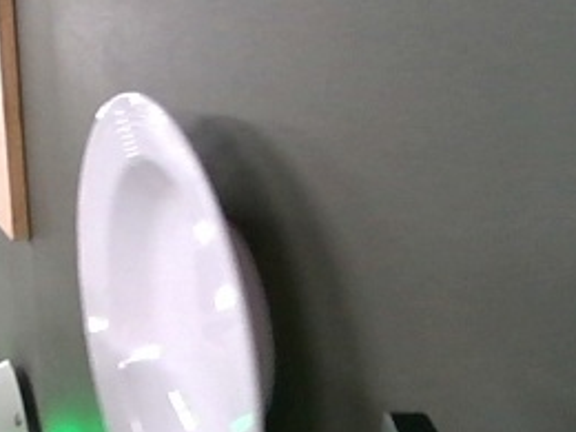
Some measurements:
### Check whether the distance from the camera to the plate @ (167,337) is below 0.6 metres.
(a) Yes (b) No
a

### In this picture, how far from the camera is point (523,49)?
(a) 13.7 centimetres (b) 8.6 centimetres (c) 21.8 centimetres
c

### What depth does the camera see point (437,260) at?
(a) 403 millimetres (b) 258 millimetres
b

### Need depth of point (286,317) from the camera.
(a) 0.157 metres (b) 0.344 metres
b

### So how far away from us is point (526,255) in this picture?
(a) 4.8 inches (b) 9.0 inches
b

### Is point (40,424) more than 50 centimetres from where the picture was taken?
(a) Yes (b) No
a

